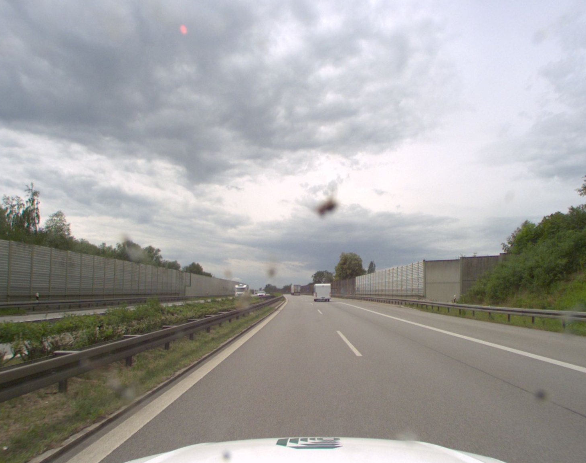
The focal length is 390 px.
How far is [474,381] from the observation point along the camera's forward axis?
19.9 ft

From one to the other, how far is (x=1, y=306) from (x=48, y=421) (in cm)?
2306

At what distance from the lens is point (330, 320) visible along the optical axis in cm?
2110

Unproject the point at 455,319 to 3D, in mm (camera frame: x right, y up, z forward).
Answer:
(8662, -4657, 20009)

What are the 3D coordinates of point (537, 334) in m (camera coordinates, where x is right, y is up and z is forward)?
(8.25, -3.44, 12.49)

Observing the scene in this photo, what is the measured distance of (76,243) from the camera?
199 ft

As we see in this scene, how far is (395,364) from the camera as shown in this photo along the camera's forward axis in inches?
311

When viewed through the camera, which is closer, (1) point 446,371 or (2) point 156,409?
(2) point 156,409

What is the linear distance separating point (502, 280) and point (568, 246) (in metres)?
4.41

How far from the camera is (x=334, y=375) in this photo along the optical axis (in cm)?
677

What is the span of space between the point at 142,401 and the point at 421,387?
4199mm

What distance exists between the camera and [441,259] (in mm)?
34093

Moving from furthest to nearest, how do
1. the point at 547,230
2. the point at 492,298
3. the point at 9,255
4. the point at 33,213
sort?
the point at 33,213
the point at 547,230
the point at 492,298
the point at 9,255

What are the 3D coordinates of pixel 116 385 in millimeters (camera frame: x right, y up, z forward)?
(-2693, -2326, 5750)

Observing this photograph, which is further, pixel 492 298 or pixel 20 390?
pixel 492 298

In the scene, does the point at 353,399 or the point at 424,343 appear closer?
the point at 353,399

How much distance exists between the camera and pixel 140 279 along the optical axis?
147 ft

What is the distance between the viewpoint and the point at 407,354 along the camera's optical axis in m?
9.05

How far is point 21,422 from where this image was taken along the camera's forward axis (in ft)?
13.0

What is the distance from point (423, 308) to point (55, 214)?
54.7 m

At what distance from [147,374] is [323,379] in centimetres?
305

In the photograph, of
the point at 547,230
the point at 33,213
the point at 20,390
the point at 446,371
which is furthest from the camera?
the point at 33,213

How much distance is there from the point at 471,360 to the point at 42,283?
97.0 feet
